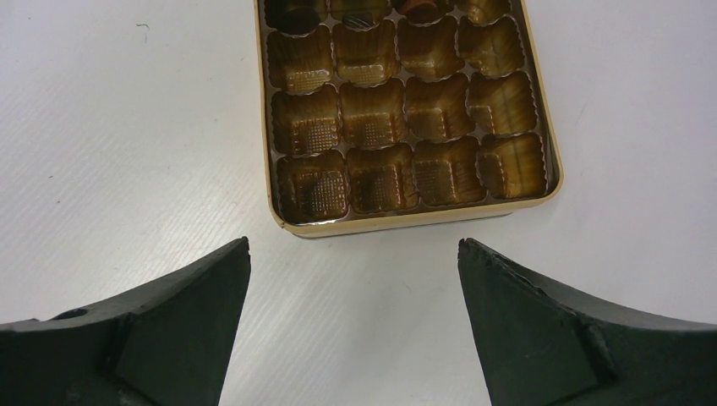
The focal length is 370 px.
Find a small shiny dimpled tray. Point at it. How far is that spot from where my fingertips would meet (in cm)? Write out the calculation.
Where the fingertips would meet: pixel (352, 245), depth ≈ 15.0 cm
Small shiny dimpled tray: pixel (409, 135), depth ≈ 22.6 cm
Ahead = object depth - fingertip depth = 22.6 - 15.0 = 7.6 cm
Right of the fingertips ≈ 3.4 cm
Down from the fingertips ≈ -5.9 cm
Distance = √(ahead² + right² + down²) = √(7.6² + 3.4² + (-5.9)²) = 10.2 cm
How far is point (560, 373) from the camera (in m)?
0.075
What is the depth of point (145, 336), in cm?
7.6
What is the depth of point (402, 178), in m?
0.261
